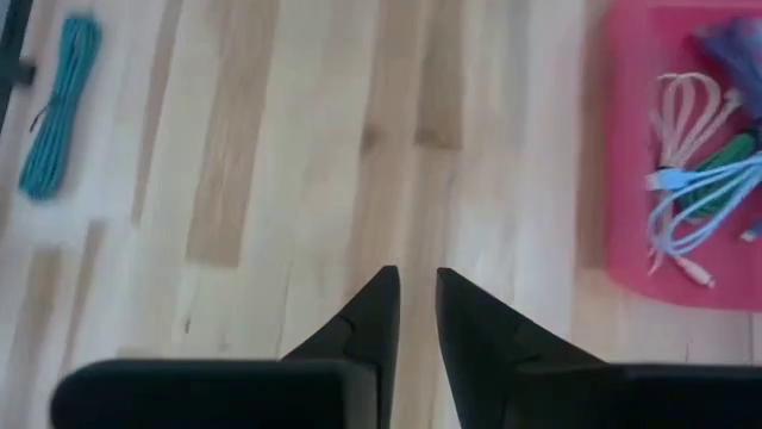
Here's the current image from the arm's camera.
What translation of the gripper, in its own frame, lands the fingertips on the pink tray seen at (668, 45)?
Right 0.222 metres, up 0.076 metres and forward 0.248 metres.
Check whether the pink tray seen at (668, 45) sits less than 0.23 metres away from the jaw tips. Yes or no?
No.
